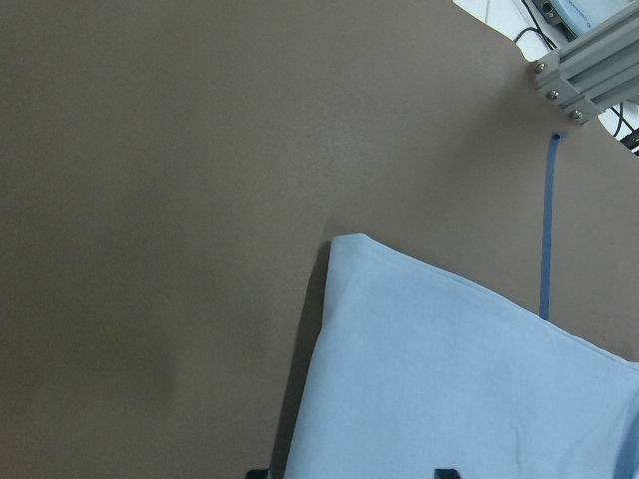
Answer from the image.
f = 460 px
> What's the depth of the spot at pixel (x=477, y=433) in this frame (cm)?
27.1 cm
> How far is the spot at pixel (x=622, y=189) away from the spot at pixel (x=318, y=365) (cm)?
37.3 cm
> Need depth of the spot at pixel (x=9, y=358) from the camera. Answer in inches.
6.7 in
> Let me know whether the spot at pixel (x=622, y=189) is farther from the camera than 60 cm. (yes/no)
no
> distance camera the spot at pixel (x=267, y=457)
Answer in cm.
20.7 cm
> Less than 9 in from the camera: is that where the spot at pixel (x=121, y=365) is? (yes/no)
yes
